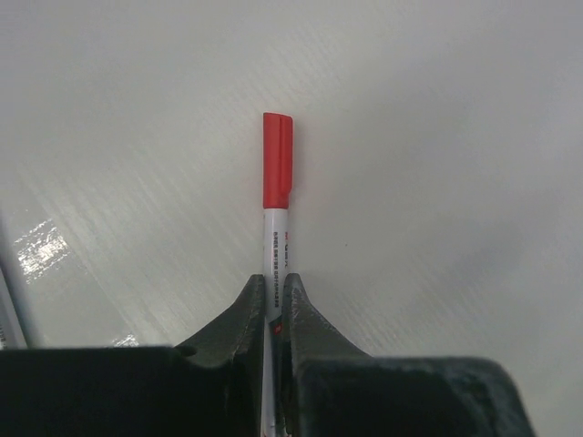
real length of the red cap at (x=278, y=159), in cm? Roughly 3.8 centimetres.
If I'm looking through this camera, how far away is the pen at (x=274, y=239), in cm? Roughly 14.5 centimetres.
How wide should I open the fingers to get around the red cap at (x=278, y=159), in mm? Roughly 12 millimetres.
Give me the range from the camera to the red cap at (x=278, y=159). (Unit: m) Roughly 0.143 metres.
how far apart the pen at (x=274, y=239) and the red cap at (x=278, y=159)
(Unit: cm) Roughly 3.2 centimetres.
